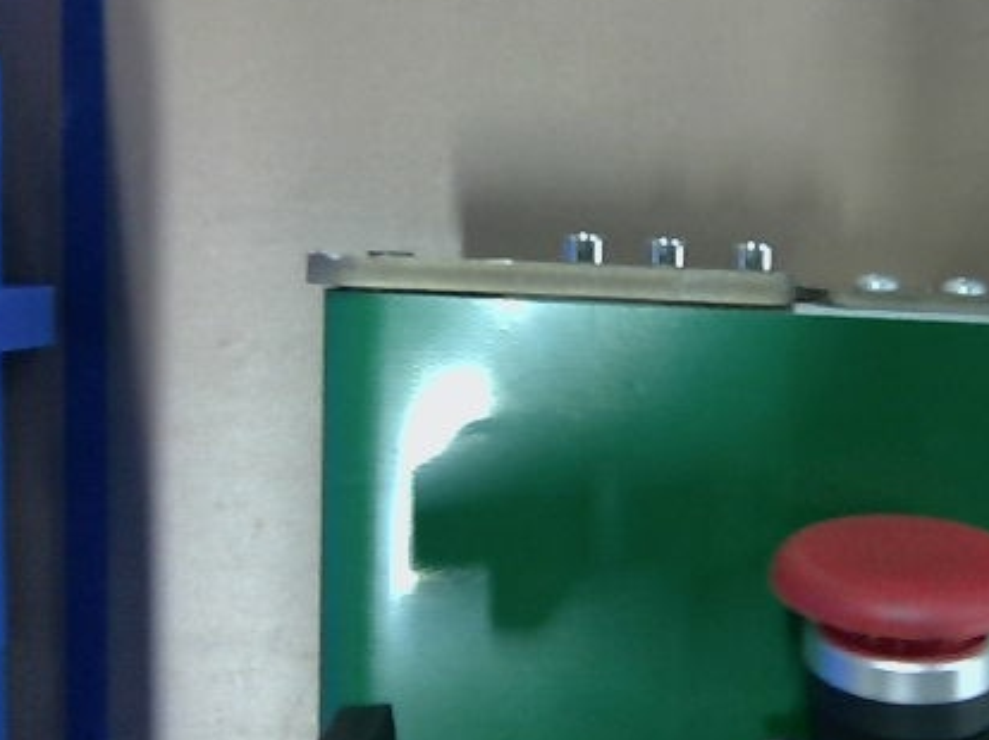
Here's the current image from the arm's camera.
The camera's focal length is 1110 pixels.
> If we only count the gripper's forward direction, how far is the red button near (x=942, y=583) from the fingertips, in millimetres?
18
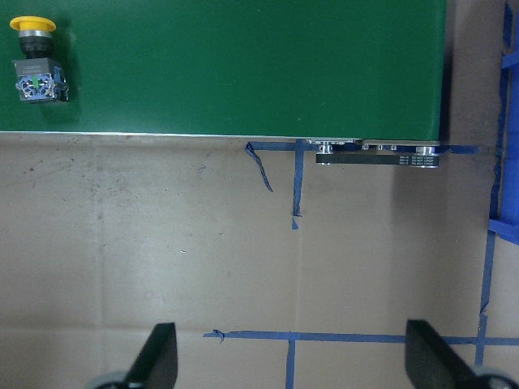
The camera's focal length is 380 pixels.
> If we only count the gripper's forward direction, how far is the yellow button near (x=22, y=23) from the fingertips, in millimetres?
225
